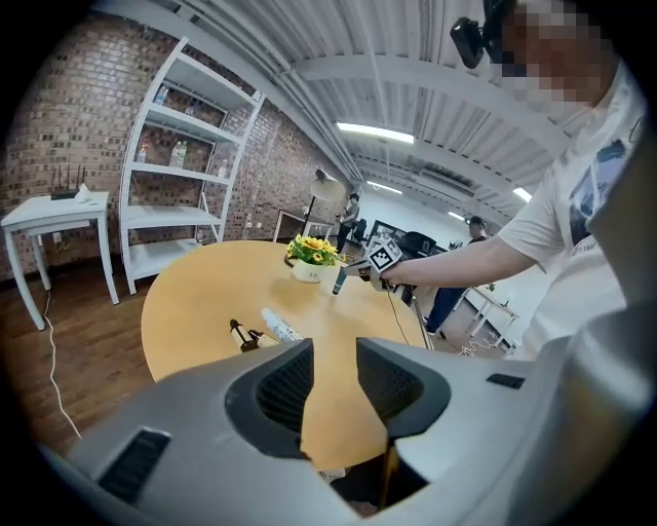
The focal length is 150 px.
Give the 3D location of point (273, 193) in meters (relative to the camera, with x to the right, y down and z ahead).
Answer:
(-1.123, -1.235, 2.724)

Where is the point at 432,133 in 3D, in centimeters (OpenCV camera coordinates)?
(175.2, -219.5, 197.6)

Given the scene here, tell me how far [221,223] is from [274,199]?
157.8cm

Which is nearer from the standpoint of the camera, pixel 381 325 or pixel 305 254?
pixel 381 325

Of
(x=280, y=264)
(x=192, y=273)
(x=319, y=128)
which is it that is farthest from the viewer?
(x=319, y=128)

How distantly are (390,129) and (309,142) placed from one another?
190.1 cm

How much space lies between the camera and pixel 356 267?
501 mm

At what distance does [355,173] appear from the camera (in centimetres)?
485.9

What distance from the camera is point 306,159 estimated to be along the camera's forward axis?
3055 millimetres

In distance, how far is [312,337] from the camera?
0.361m

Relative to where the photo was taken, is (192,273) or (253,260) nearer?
(192,273)

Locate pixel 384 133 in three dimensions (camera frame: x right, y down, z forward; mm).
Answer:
(736, -1780, 1783)

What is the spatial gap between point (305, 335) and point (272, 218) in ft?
9.985

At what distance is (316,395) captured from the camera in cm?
22.7

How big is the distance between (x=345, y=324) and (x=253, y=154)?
264.0cm

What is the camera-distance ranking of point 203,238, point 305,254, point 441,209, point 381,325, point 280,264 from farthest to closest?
point 441,209
point 203,238
point 280,264
point 305,254
point 381,325

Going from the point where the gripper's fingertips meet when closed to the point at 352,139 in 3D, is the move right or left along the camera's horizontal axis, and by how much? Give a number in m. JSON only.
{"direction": "right", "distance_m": 0.479}

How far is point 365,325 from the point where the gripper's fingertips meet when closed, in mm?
423

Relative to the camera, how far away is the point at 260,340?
26.9 cm

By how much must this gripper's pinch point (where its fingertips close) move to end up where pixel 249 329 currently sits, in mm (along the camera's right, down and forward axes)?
(-197, 109, 202)

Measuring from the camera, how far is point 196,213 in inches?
53.10

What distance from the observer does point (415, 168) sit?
11.598ft

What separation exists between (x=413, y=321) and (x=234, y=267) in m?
0.758

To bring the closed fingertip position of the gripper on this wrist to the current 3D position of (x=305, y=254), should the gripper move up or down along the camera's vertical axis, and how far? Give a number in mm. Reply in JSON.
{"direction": "up", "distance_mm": 70}

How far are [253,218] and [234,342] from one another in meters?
2.732

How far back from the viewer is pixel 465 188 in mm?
2753

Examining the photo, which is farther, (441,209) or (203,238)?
(441,209)
